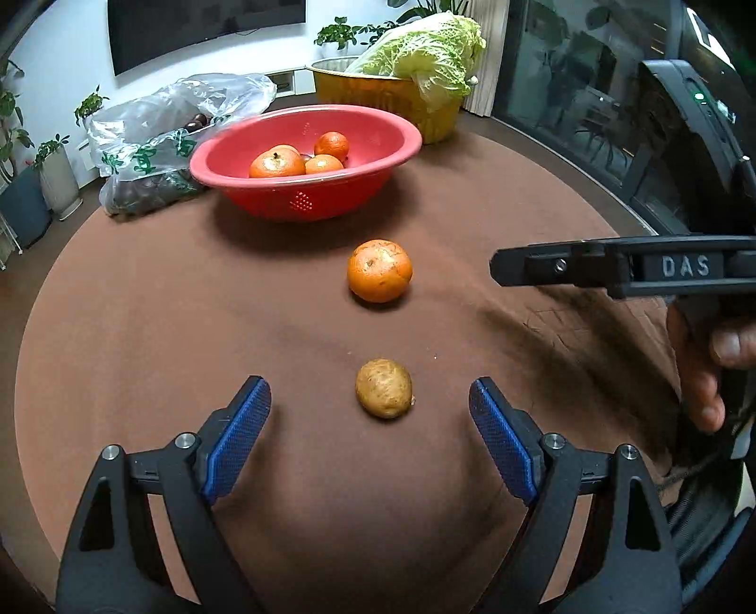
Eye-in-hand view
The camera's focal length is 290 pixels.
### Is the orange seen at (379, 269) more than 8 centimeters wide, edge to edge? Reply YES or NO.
NO

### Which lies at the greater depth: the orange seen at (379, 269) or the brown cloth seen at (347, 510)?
The orange

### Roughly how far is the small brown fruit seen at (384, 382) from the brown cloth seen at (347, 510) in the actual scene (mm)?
Approx. 61 millimeters

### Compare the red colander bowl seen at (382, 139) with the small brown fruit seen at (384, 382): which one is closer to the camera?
The small brown fruit

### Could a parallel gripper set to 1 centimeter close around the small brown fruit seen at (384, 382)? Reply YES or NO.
NO

